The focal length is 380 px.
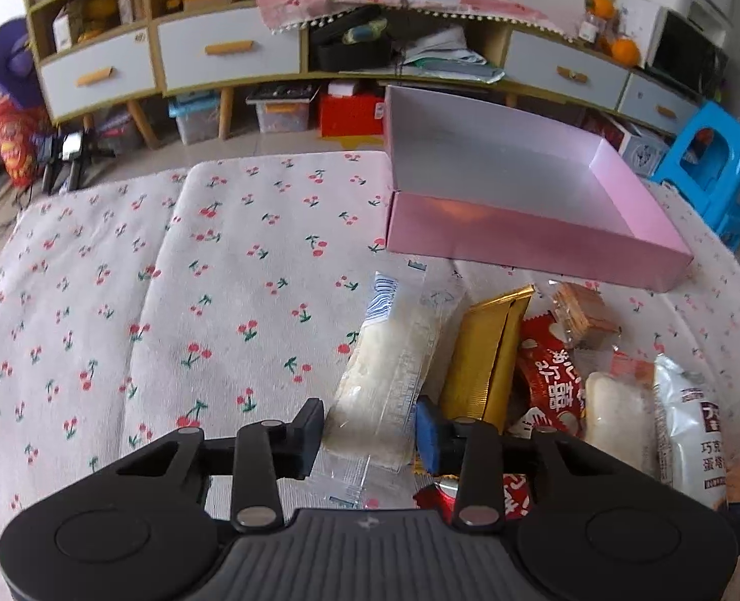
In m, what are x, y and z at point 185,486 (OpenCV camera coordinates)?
(-0.039, 0.039, 0.066)

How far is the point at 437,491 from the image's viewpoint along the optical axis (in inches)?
5.23

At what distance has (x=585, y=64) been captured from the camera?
84.1 centimetres

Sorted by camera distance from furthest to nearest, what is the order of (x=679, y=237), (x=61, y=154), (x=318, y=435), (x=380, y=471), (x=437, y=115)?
(x=61, y=154) > (x=437, y=115) > (x=679, y=237) > (x=380, y=471) > (x=318, y=435)

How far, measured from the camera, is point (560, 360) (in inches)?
6.74

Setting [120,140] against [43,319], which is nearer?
[43,319]

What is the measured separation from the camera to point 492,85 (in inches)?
35.78

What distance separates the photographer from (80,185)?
823 mm

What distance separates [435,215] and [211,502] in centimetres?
19.0

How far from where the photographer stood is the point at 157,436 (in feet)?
0.495

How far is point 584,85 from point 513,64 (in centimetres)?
27.4

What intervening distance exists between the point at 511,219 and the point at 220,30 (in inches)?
35.49

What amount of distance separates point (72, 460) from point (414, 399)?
0.570ft

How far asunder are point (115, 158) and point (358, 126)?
29.79 inches

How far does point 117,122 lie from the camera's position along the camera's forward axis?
83.8 cm

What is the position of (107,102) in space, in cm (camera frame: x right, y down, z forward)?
(-72.5, -56.3, 75.1)

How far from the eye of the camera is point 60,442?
138 millimetres

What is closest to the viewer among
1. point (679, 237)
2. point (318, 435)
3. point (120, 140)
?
point (318, 435)

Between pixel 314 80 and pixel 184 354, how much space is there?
0.958 metres

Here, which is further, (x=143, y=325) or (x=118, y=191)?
(x=118, y=191)

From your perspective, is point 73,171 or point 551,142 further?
point 73,171

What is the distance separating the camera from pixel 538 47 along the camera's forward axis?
0.811 metres

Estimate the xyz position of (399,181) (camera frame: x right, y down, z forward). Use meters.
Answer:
(0.024, -0.096, 0.293)
